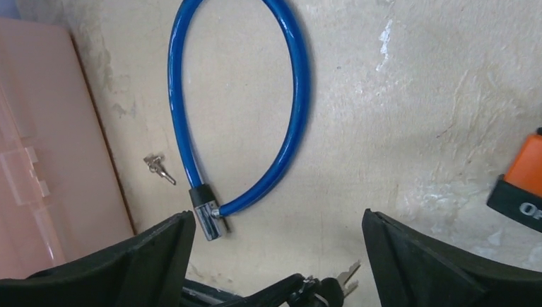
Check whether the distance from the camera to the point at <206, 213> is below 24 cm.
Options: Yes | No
No
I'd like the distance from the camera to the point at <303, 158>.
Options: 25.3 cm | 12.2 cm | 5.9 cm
25.3 cm
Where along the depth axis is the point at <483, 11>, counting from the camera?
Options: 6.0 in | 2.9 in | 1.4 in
6.0 in
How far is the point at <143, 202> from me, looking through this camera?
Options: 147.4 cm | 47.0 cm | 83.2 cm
47.0 cm
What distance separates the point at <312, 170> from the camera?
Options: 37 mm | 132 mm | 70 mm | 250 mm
250 mm
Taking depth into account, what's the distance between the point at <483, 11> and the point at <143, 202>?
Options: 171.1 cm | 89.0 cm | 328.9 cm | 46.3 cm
46.3 cm
